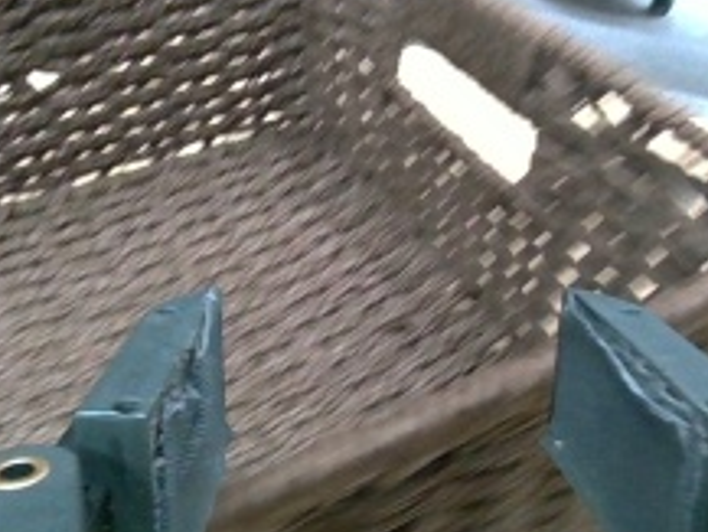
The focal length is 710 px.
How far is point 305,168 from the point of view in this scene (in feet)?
1.17

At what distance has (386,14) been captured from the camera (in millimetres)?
319

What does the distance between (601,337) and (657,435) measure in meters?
0.02

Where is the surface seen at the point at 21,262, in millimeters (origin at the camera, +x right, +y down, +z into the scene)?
(-145, -1, 304)

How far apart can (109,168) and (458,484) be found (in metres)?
0.26

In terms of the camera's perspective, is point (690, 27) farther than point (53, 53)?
Yes

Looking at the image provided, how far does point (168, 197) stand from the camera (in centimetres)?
33.7

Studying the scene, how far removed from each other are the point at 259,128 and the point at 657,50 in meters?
1.50

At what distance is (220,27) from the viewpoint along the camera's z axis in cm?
34.8

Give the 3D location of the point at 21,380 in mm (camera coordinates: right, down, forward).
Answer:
(-126, 43, 261)

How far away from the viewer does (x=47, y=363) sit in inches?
10.47

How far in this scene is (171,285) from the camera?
298 mm

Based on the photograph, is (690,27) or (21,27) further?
(690,27)

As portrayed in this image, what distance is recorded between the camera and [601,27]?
170.0 cm

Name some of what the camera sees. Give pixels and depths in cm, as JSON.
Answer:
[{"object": "basket", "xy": [47, 279], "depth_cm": 29.7}]

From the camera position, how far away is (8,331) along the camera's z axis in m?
0.28

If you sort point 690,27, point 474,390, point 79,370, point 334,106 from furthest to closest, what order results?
point 690,27 → point 334,106 → point 79,370 → point 474,390

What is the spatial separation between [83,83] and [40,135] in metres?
0.03
